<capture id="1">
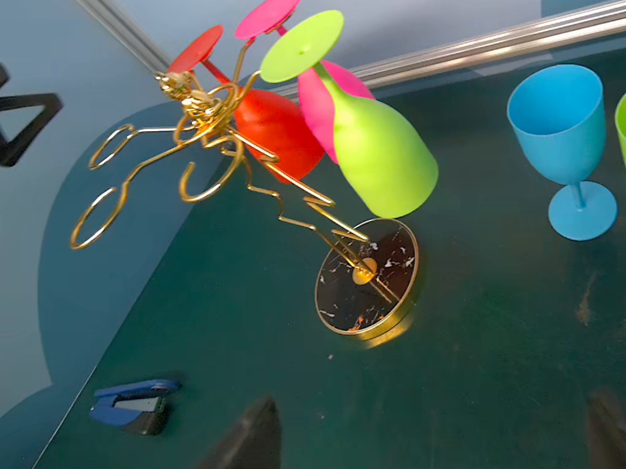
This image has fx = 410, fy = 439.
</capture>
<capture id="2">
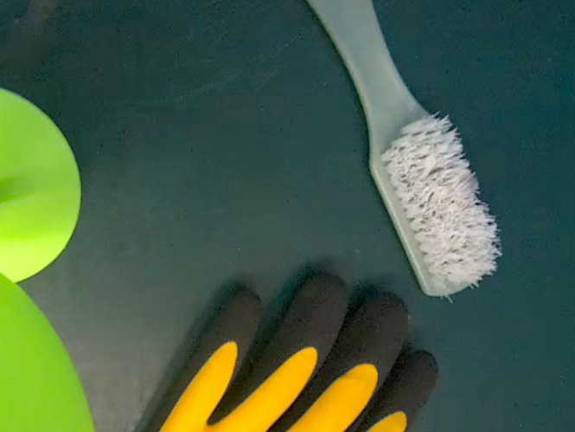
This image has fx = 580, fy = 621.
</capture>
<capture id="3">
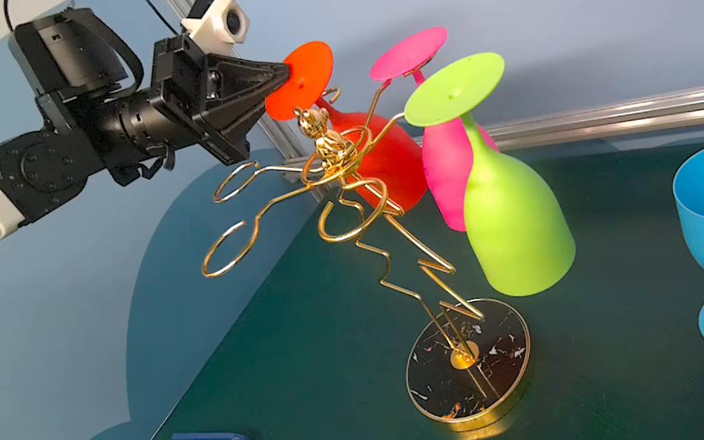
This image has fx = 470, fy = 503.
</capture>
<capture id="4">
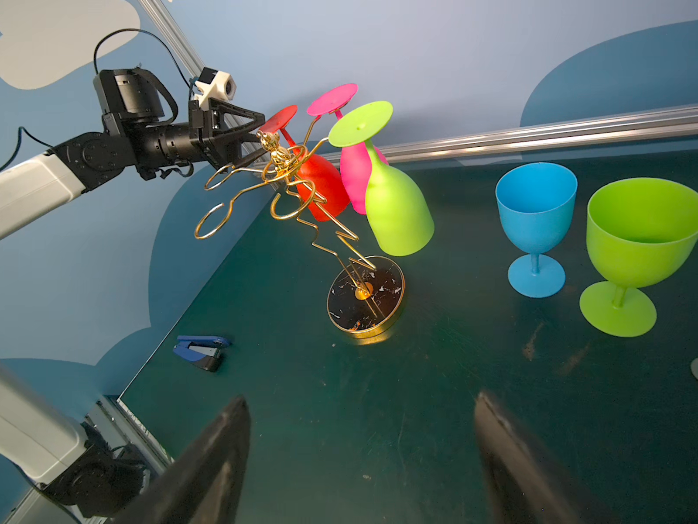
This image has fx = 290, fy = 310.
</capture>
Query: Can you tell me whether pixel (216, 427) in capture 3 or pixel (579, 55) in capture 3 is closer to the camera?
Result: The closer one is pixel (579, 55) in capture 3.
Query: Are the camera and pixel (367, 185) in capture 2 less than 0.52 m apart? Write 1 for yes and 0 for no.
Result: 1
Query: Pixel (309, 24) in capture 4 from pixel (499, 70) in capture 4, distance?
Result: Approximately 0.383 m.
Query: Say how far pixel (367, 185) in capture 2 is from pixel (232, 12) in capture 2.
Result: It comes to 0.094 m.
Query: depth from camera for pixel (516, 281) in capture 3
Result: It's roughly 0.373 m from the lens.
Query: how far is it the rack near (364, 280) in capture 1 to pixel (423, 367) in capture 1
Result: About 0.132 m, straight-line.
